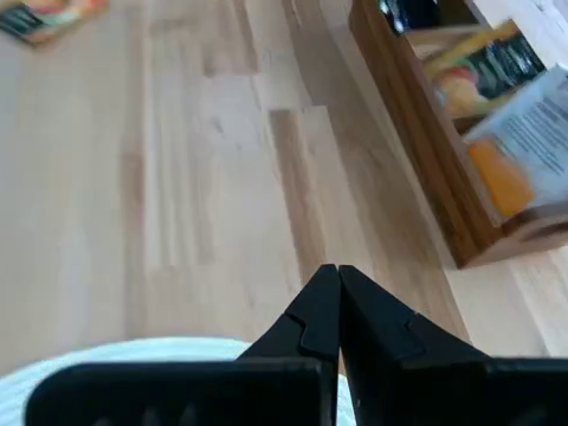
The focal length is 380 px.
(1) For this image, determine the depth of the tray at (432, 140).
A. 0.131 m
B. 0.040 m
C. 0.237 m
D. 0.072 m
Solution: C.
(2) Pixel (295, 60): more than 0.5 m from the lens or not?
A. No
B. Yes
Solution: A.
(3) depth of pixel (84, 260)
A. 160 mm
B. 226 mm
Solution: B.
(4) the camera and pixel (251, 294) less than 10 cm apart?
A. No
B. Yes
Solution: A.
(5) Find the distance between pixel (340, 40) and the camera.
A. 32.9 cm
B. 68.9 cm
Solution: A.
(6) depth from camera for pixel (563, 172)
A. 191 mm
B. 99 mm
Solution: A.
